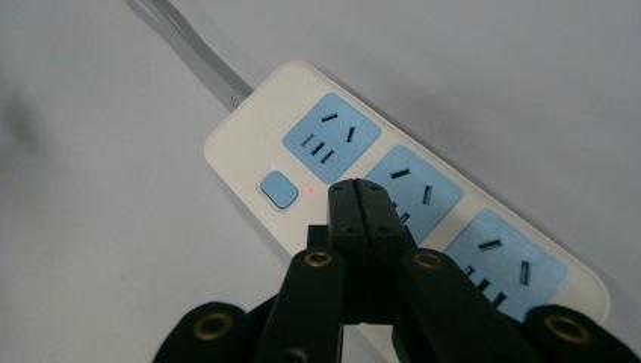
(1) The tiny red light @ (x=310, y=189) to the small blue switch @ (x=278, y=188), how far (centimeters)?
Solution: About 1.5 centimeters apart.
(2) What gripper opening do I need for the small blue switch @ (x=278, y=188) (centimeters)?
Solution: I'd say 1.1 centimeters.
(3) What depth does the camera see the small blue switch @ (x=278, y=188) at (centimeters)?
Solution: It's about 14.5 centimeters away.
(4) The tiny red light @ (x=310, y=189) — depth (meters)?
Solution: Close to 0.141 meters.
